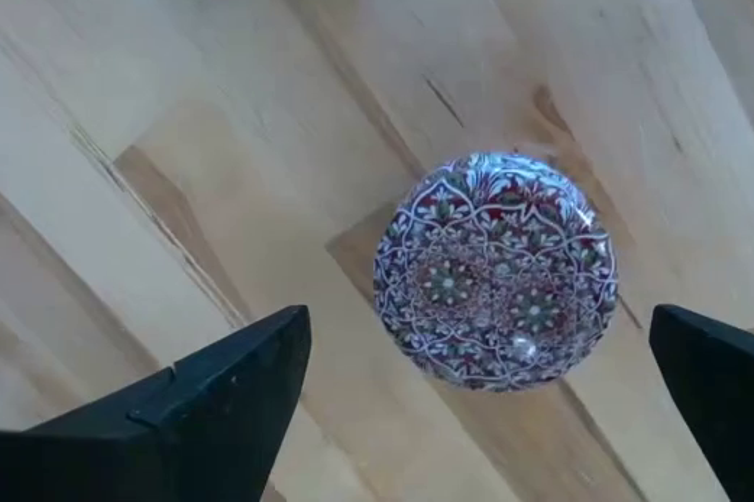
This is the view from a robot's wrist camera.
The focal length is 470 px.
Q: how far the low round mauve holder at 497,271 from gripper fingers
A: around 1.2 centimetres
